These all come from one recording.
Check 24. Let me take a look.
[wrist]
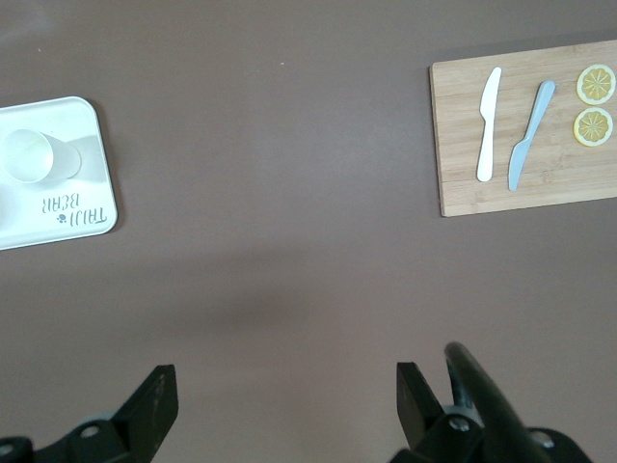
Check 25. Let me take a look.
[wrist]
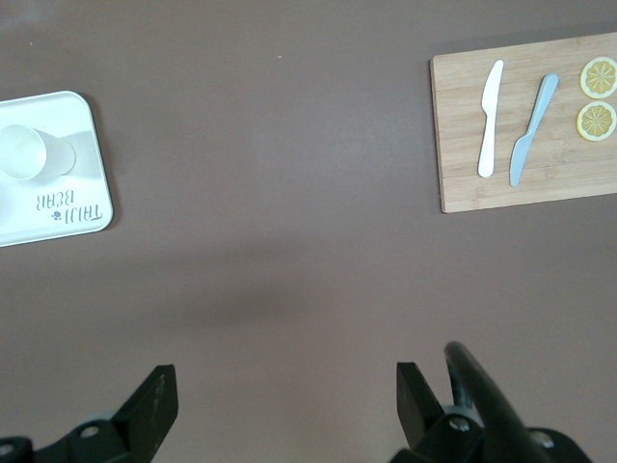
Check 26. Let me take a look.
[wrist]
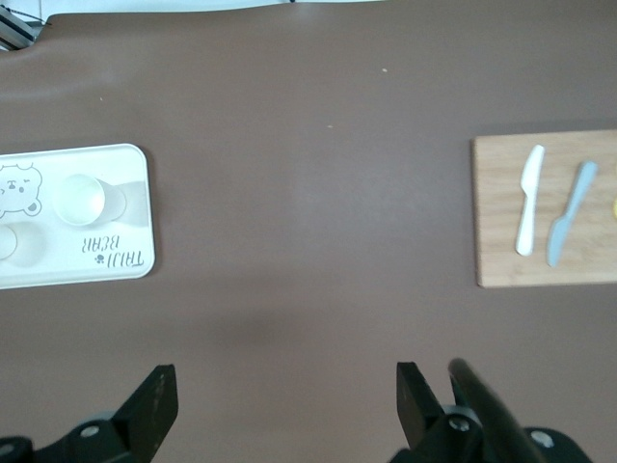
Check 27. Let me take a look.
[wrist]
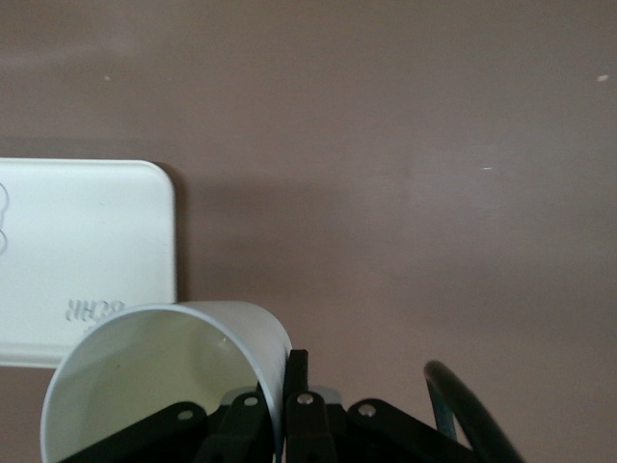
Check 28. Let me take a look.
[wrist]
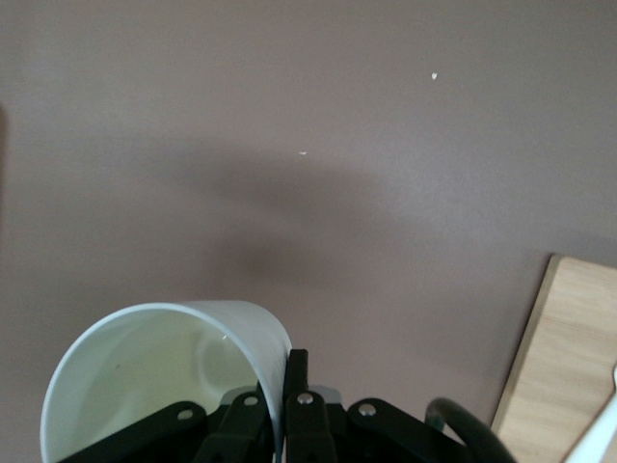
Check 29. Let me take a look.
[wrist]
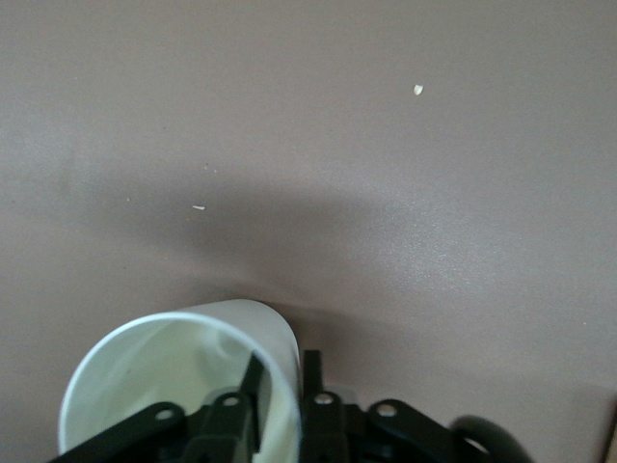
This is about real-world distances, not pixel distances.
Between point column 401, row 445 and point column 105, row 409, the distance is 10.0 cm.
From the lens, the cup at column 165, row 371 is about 16.2 cm away.
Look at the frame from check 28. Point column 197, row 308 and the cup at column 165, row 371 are 7.1 cm apart.
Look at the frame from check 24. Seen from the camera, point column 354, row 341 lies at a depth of 63.1 cm.
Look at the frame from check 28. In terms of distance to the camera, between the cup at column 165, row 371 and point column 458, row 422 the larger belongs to the cup at column 165, row 371.
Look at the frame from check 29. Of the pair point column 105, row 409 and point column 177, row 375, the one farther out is point column 177, row 375.
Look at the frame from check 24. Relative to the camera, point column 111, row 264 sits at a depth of 62.2 cm.
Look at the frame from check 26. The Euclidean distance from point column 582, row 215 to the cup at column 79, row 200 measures 79.5 cm.
